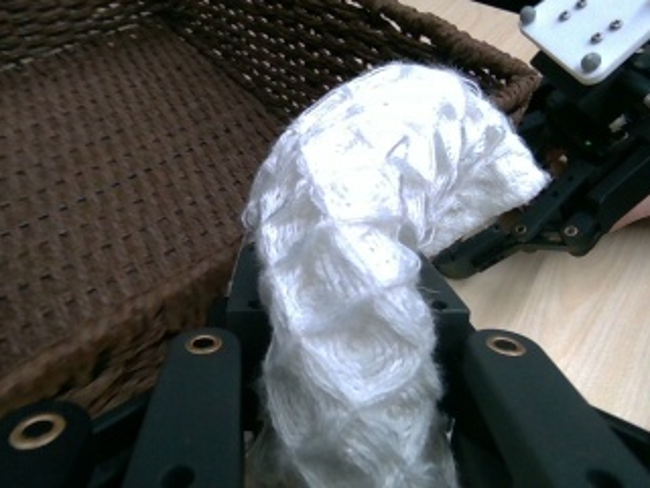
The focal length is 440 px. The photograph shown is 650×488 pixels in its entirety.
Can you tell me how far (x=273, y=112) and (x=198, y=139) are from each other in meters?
0.064

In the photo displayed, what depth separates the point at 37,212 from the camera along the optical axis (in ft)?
0.885

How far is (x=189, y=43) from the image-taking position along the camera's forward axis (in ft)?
1.347

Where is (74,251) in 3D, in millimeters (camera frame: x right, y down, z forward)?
(-151, 4, 254)

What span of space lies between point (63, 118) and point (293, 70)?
18.5 cm

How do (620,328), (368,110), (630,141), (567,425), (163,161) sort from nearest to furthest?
(567,425) → (368,110) → (630,141) → (620,328) → (163,161)

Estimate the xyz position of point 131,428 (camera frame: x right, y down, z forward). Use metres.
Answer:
(-0.029, 0.028, 0.064)

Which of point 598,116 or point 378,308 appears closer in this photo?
point 378,308

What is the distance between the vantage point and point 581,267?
0.916 ft

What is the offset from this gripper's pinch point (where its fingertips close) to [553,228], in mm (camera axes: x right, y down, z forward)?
(114, -15, 116)

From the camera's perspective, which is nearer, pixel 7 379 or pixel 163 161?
pixel 7 379

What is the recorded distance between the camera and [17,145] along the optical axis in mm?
308

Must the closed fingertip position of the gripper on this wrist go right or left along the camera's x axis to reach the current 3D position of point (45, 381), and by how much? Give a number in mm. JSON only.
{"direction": "left", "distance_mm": 72}

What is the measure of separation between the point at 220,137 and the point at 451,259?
0.190 metres

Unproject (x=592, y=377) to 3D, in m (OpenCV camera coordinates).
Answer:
(0.134, 0.067, 0.233)

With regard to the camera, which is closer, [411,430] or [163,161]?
[411,430]

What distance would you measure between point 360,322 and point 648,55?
208 millimetres

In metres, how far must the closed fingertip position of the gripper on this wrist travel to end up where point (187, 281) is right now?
0.040

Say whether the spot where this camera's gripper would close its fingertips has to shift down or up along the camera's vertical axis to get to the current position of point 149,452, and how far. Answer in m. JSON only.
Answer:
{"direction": "down", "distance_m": 0.016}

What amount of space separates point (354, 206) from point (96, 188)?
0.267 m

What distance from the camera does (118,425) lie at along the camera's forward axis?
0.205 feet

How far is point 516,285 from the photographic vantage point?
267 millimetres

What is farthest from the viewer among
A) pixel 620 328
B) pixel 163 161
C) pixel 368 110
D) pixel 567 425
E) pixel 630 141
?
pixel 163 161

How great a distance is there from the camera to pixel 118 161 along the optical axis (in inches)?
11.92

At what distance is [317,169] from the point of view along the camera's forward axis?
0.253 feet

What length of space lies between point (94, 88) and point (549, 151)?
0.345 meters

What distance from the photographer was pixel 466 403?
2.91 inches
